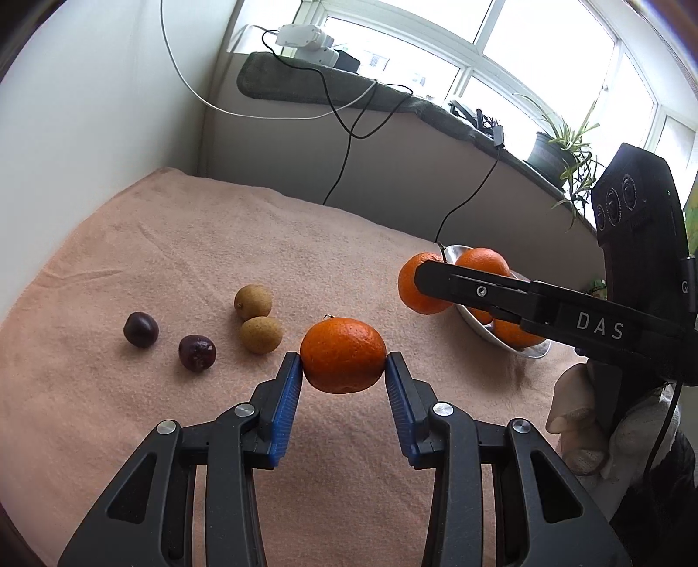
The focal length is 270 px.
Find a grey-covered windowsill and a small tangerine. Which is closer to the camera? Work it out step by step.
Grey-covered windowsill: at (349, 94), depth ≈ 35.2 cm
Small tangerine: at (343, 354), depth ≈ 10.8 cm
Compare the depths: 10.8 < 35.2
Closer: small tangerine
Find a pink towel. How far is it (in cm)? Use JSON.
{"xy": [175, 244], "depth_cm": 21.0}
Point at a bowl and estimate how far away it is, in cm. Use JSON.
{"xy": [484, 329], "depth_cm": 22.0}
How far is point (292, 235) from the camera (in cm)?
27.7
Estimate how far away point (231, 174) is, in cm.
44.2
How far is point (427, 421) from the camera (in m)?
0.07
